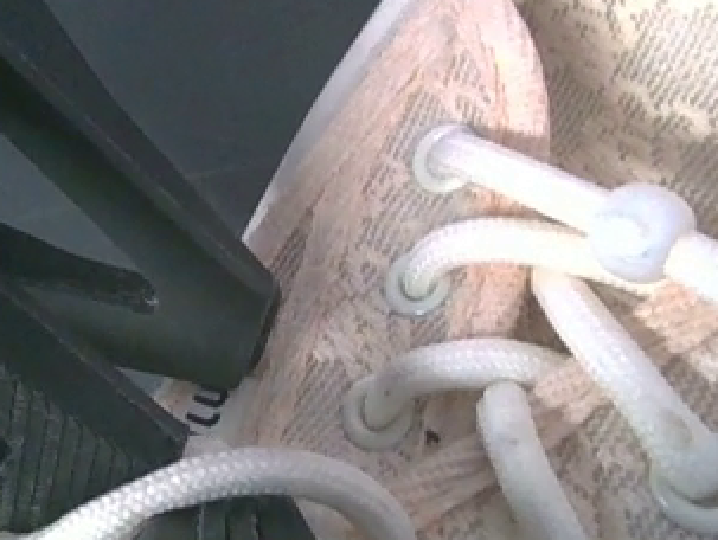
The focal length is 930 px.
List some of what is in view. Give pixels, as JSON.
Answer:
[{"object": "lace", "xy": [157, 491]}]

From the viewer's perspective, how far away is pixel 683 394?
3.58 inches

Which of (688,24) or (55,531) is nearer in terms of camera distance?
(55,531)

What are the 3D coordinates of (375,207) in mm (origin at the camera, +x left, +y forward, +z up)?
(-2, 116, 8)

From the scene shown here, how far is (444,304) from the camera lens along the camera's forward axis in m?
0.11

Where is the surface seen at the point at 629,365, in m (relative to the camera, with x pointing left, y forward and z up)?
(-0.024, 0.090, -0.009)

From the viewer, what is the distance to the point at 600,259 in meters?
0.09

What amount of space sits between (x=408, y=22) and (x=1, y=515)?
77mm

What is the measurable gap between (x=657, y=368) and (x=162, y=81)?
14.7 centimetres

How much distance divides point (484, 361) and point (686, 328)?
19 millimetres

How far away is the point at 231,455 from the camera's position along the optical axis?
8.7 centimetres

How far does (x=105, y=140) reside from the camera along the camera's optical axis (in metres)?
0.10

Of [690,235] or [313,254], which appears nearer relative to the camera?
[690,235]

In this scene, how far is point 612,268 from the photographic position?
93mm

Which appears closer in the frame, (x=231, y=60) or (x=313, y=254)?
(x=313, y=254)

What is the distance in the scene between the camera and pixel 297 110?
186 millimetres

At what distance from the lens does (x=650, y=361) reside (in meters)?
0.09
